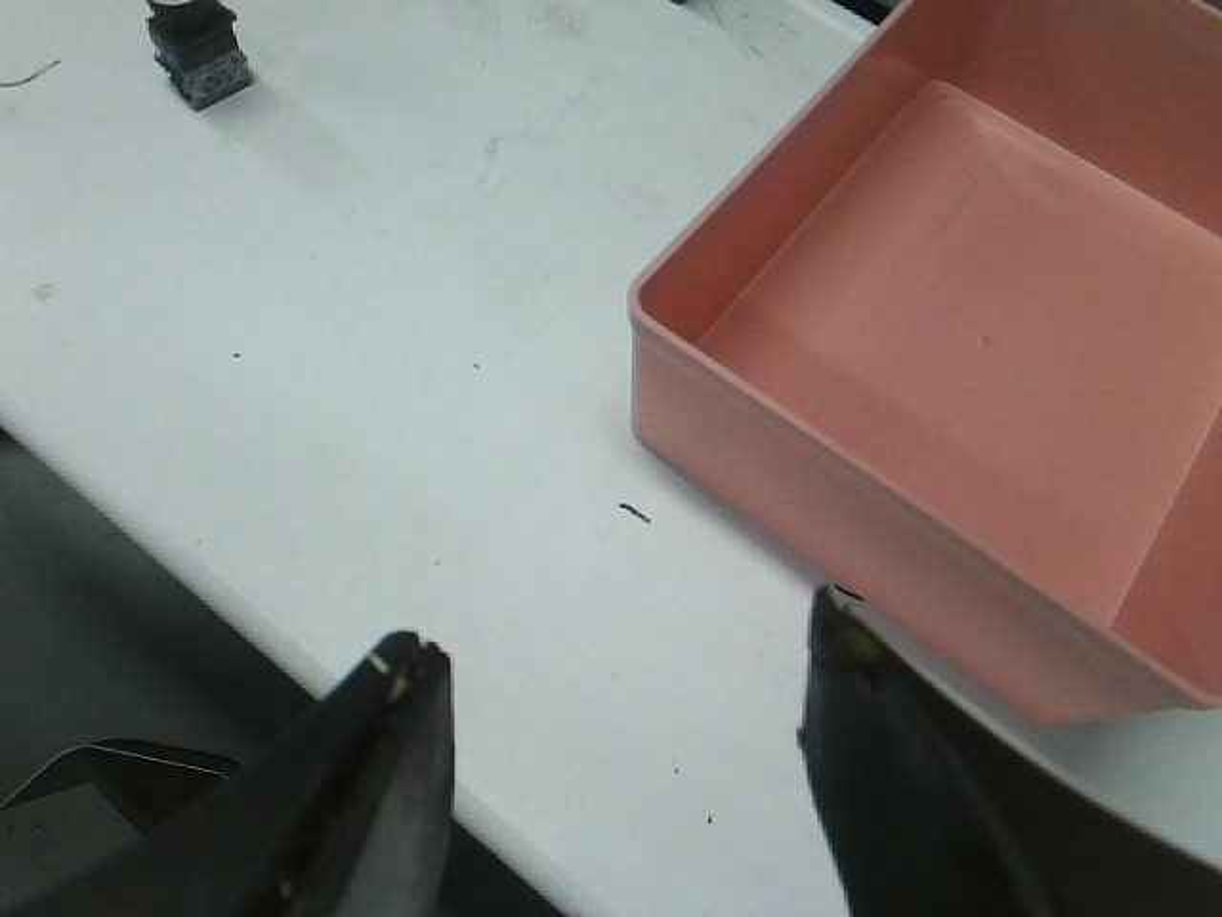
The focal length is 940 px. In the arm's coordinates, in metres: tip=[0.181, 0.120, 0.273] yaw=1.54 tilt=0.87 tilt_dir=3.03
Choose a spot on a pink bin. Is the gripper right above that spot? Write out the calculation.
Pink bin: at (930, 342)
Going straight down, the gripper lands at: (558, 873)
Offset right in the picture ≈ 0.176 m
Offset up in the picture ≈ 0.231 m
Picture right, in the arm's axes = (cos(yaw), sin(yaw)) = (cos(1.54), sin(1.54)) = (0.031, 1.000)
Picture up, in the arm's axes = (-sin(yaw), cos(yaw)) = (-1.000, 0.031)
Move = offset right * picture right + offset up * picture up = 0.176 * (0.031, 1.000) + 0.231 * (-1.000, 0.031) = (-0.226, 0.183) m
Target = tip + move = (0.181, 0.120) + (-0.226, 0.183) = (-0.045, 0.303) m
Length of the move = sqrt((-0.226)^2 + 0.183^2) = 0.291 m
Lined up (within 0.02 m)? 0.291 >= 0.02, so no
